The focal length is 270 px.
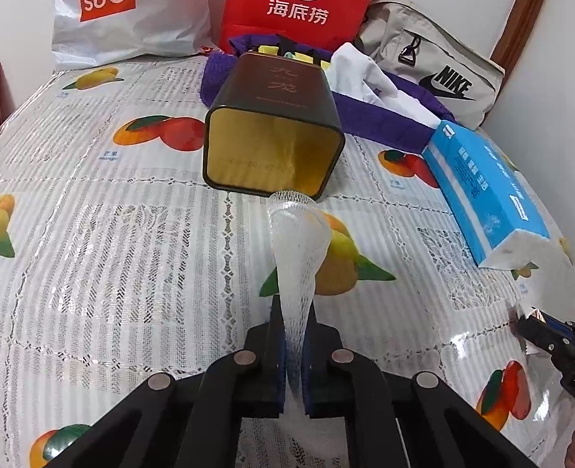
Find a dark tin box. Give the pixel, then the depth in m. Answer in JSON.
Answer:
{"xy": [273, 133], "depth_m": 0.147}

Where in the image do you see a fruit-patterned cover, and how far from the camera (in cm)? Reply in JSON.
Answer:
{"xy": [117, 258], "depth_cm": 13.0}

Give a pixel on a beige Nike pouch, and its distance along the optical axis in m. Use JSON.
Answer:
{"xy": [442, 71], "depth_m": 0.379}

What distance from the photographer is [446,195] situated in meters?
0.247

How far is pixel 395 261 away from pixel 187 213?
0.141 metres

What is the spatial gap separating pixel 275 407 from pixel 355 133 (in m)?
0.271

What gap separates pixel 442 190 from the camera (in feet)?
0.836

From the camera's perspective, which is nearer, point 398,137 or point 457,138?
point 457,138

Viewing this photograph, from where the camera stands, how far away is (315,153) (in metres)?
0.158

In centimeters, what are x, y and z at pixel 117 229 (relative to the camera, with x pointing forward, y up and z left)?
(14.0, 0.2, 10.1)

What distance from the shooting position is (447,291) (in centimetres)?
17.2

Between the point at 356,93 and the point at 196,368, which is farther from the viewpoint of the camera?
the point at 356,93

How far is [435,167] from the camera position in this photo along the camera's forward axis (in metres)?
0.265

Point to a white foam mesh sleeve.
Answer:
[299,245]

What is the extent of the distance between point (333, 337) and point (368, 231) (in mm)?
115

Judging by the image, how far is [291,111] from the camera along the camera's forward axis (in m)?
0.143

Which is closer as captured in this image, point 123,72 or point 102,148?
point 102,148

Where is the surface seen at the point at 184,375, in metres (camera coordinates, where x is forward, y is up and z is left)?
(0.104, -0.063, 0.046)

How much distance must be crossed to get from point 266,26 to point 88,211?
390mm

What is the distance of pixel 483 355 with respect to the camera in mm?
143

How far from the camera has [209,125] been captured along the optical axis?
142 mm
